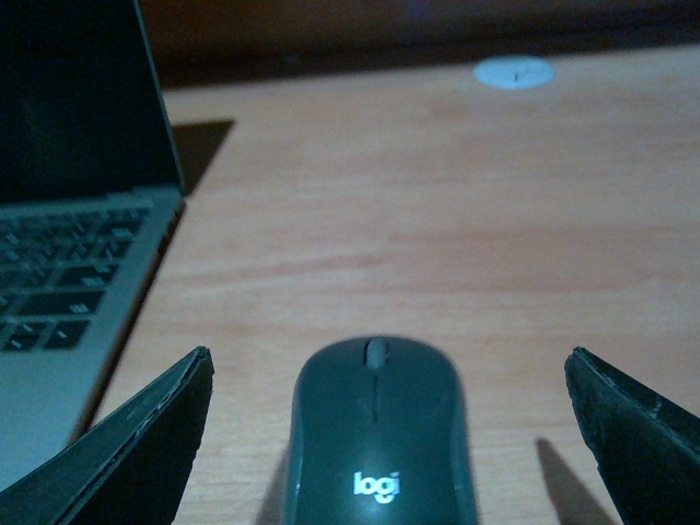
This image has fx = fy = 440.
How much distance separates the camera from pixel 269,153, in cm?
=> 31.7cm
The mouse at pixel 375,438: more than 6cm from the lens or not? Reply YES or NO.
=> YES
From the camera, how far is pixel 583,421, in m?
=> 0.094m
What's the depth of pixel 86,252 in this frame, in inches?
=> 9.3in
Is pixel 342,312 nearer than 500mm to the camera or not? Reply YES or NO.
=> YES
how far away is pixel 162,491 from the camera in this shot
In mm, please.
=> 80mm
